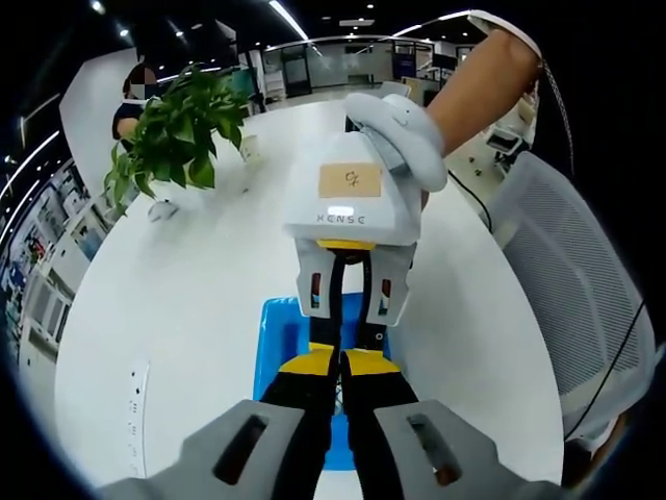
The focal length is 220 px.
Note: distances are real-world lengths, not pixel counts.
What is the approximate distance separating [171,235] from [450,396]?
0.598m

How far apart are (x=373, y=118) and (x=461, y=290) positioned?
25.5 centimetres

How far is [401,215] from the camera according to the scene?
86mm

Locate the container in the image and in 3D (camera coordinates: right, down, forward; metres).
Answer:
(274, 349), at (-0.067, 0.105, 0.212)

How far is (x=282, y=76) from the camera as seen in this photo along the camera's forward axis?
435.4 cm

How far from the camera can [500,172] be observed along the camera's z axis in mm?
1808

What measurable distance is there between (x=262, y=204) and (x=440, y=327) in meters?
0.395

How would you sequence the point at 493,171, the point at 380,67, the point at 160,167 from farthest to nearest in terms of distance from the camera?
the point at 380,67, the point at 493,171, the point at 160,167

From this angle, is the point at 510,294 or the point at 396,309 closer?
the point at 396,309

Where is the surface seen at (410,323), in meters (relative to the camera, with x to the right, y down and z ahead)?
(0.087, 0.085, 0.239)

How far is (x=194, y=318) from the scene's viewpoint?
0.267 meters

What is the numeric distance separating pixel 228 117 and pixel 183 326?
39.4cm

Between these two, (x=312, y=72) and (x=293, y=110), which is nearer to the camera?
(x=293, y=110)

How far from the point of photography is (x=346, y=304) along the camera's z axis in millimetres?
223

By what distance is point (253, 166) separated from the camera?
1.942 feet

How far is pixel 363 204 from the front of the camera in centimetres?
8.5

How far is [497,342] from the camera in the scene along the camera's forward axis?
0.652 feet

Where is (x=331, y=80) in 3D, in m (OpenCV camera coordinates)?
(-0.141, -4.648, 4.672)
